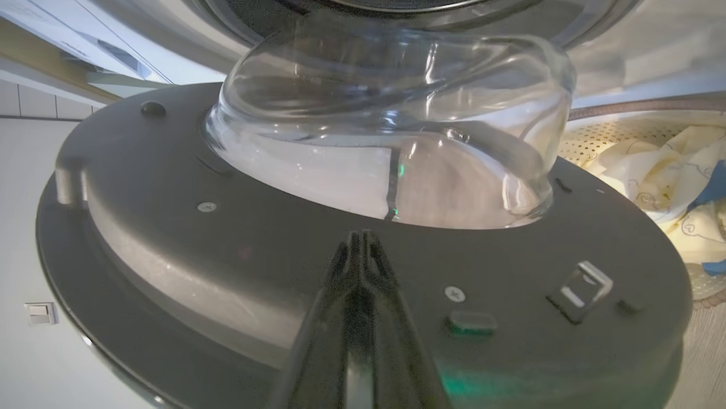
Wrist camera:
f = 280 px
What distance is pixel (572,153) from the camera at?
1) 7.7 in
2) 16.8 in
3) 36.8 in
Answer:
2)
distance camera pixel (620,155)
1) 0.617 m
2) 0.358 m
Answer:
2)
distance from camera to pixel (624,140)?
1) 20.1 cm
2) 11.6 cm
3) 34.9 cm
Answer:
3)
